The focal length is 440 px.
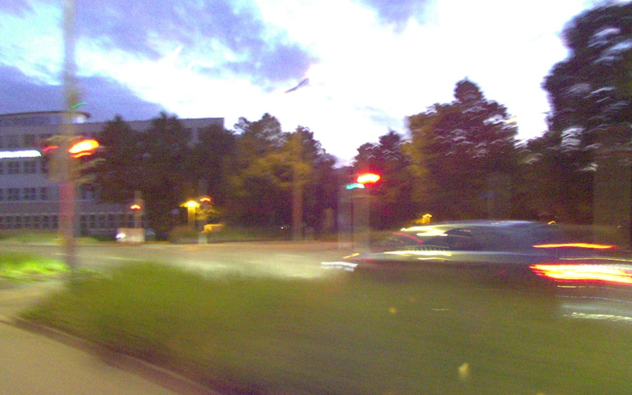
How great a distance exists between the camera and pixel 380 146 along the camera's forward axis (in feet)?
162

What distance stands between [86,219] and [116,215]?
4202mm

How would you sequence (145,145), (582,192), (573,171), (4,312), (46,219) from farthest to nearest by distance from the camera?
1. (46,219)
2. (145,145)
3. (582,192)
4. (573,171)
5. (4,312)

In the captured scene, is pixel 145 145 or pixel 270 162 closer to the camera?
pixel 270 162

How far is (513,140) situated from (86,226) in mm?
51809

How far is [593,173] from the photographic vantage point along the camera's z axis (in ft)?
66.9

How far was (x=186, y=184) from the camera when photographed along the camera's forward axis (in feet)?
152

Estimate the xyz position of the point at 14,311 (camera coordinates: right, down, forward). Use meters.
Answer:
(-5.13, 1.91, 7.84)

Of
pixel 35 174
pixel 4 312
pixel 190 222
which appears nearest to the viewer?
pixel 4 312

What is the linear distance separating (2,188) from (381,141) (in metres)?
54.9

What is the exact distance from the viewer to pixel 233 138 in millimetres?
49768

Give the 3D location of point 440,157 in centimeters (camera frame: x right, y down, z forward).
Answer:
(805, -247, 2789)

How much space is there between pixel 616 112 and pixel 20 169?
78221mm

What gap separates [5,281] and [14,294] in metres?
2.66

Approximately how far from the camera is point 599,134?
18.6 m

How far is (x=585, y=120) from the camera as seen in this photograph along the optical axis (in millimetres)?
17633

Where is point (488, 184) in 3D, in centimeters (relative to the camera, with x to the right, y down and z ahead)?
(1036, -73, 2584)

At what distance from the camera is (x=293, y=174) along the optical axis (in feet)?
136

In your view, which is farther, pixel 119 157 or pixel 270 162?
pixel 119 157

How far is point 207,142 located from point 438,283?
147 feet

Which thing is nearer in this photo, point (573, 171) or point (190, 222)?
point (573, 171)

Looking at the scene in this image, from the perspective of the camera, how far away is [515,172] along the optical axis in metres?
25.4

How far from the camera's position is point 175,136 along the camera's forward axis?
50.0 m
